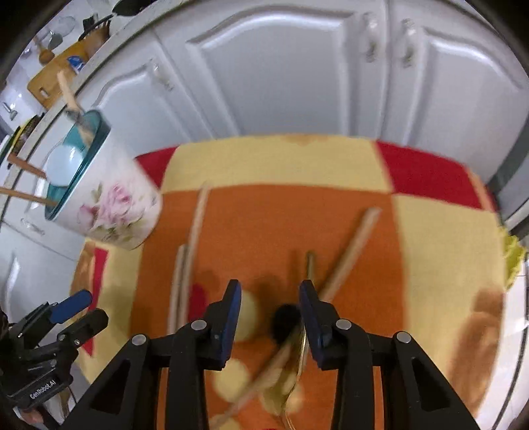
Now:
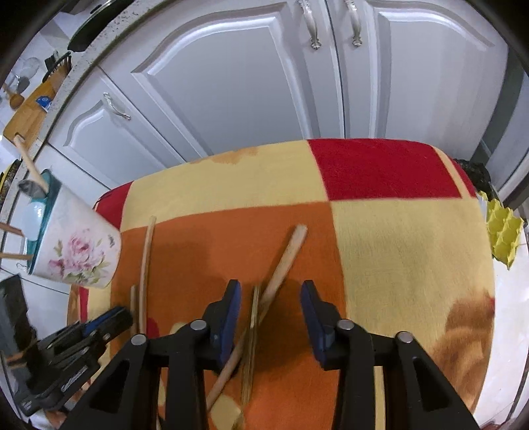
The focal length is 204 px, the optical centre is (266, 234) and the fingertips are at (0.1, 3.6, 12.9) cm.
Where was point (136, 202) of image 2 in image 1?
[182, 166]
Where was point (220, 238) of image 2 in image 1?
[286, 210]
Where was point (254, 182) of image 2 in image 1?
[325, 165]
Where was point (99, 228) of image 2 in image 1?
[143, 182]
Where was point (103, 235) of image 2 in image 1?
[147, 190]
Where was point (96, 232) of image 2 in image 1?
[140, 186]
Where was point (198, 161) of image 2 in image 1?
[263, 137]
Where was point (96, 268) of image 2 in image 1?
[132, 225]
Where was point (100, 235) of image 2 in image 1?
[144, 190]
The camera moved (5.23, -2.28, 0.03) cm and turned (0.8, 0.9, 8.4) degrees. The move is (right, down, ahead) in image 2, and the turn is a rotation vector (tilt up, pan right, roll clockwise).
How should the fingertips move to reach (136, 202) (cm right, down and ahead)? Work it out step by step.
Same point in image 1: (182, 166)
Lens distortion: too large to triangulate
Estimated depth ≈ 23.4 cm
Right of the camera ≈ -17.6 cm
Down from the camera ≈ -4.4 cm
From the fingertips = (right, down, depth) - fingertips = (-17.6, -4.4, 23.4) - (0.1, 3.6, 12.9) = (-17.7, -8.0, 10.5) cm
Is that point where the fingertips would close? no
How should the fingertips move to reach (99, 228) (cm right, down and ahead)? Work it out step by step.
Same point in image 1: (143, 182)
Lens distortion: too large to triangulate
Estimated depth ≈ 18.1 cm
Right of the camera ≈ -19.8 cm
Down from the camera ≈ -0.8 cm
From the fingertips = (right, down, depth) - fingertips = (-19.8, -0.8, 18.1) - (0.1, 3.6, 12.9) = (-19.9, -4.4, 5.2) cm
Is that point where the fingertips would close? no
